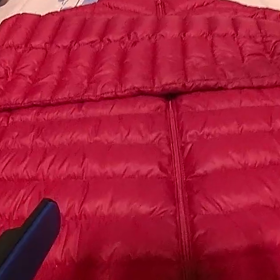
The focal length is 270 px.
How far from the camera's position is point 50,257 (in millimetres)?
175

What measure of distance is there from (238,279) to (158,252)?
58mm

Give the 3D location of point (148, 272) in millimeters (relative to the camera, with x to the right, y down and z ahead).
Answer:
(3, 89, 165)

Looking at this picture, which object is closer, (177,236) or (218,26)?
(177,236)

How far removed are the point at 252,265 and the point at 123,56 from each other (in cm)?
23.2

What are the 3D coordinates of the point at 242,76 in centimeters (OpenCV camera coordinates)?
(10.2, -6.3, 25.0)

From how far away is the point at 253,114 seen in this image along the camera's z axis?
23.1 cm

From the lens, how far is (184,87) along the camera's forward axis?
0.821ft

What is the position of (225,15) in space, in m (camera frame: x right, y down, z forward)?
(0.107, -0.159, 0.307)

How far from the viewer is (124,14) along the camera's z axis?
1.107ft

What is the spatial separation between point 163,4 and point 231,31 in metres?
0.135

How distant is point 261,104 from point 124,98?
5.25 inches

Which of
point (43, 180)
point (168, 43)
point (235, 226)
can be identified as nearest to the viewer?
point (235, 226)

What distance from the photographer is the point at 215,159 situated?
0.692ft

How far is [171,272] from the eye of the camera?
0.538 feet

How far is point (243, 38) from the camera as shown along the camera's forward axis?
0.276 meters

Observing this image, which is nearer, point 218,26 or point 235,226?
point 235,226

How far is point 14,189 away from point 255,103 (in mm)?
233

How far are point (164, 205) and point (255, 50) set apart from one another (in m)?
0.197

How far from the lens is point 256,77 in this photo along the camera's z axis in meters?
0.249

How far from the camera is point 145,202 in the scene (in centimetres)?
19.7

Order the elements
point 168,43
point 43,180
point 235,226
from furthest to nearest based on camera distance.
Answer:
1. point 168,43
2. point 43,180
3. point 235,226

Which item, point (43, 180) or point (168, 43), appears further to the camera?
point (168, 43)
